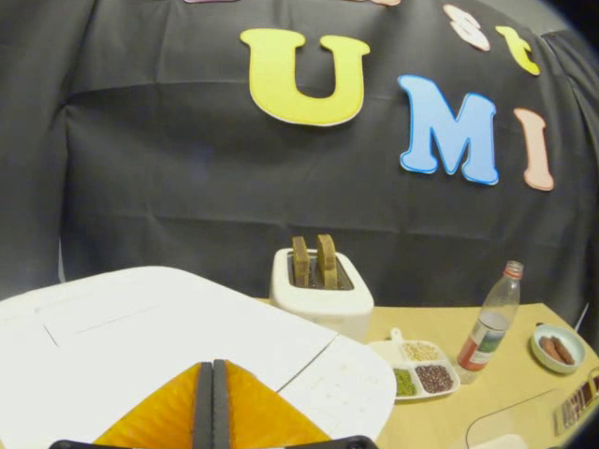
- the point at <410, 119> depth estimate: 72.6cm
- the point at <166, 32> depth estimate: 64.0cm
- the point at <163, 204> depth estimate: 71.4cm
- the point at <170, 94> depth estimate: 66.5cm
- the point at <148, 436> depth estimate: 6.5cm
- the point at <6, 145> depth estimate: 44.8cm
